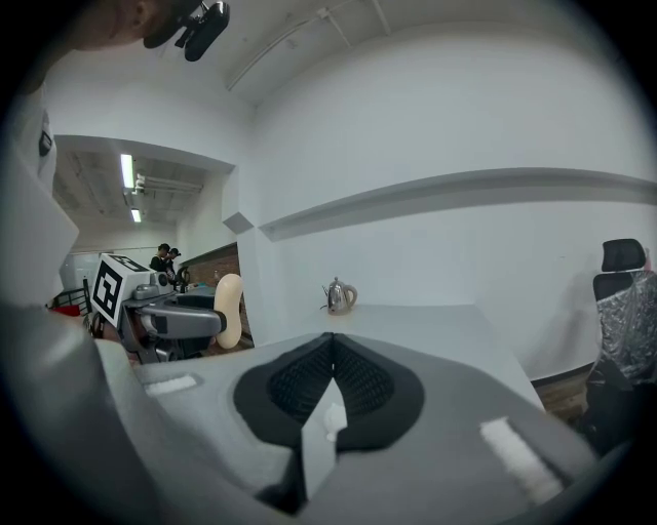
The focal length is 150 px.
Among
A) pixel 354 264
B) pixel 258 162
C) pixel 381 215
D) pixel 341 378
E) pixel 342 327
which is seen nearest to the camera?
pixel 341 378

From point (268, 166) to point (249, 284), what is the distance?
1.134 meters

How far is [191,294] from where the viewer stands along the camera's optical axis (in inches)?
7.28

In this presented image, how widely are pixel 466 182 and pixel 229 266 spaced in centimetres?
277.1

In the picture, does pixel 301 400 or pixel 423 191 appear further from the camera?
pixel 423 191

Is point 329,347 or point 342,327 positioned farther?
point 342,327

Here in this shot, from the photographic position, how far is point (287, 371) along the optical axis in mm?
62

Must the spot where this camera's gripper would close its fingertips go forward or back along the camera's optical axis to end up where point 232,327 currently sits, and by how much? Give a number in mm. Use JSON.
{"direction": "forward", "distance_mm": 57}

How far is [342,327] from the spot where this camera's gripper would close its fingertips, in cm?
71.0

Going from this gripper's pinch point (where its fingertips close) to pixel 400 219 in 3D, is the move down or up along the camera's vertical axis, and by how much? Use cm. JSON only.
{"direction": "up", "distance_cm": 27.8}

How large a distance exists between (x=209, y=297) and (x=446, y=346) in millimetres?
692

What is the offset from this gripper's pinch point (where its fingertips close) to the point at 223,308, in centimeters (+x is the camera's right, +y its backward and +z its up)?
(-11.7, -4.5, -0.4)

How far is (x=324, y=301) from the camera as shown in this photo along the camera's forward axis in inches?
47.41

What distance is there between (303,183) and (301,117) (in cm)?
62.8

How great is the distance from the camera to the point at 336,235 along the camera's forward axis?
3.611 ft

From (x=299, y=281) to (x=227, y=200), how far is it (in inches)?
42.98

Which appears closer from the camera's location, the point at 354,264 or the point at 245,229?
the point at 354,264

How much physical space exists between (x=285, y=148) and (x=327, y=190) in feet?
2.068

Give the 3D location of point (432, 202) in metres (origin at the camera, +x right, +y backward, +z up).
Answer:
(0.563, -0.769, 0.313)

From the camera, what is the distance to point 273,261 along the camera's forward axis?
1.459m

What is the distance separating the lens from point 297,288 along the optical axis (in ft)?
4.405

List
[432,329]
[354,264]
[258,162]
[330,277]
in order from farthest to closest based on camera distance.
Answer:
[258,162] → [330,277] → [354,264] → [432,329]

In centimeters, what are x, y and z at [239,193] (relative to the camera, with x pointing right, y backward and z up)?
(-83.2, -122.1, 57.9)

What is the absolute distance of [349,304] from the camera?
939 millimetres

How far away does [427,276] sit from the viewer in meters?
0.822

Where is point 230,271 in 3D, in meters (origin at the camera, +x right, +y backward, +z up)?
(-1.537, -2.101, -0.201)

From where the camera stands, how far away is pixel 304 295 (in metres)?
1.307
